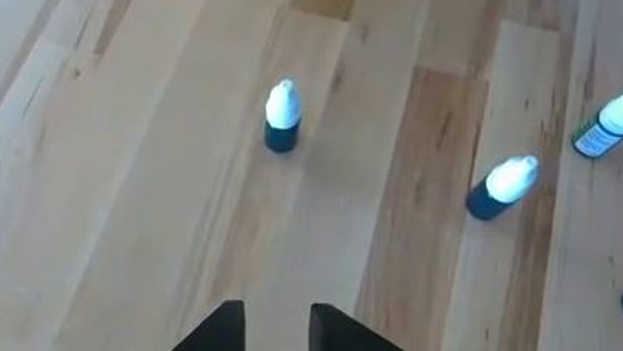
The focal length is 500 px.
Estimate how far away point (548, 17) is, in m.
0.306
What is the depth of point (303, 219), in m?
0.265
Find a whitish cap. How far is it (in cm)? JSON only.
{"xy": [283, 108], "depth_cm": 24.3}
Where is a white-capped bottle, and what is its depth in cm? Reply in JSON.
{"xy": [617, 120], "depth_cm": 24.7}
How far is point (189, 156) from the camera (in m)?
0.278
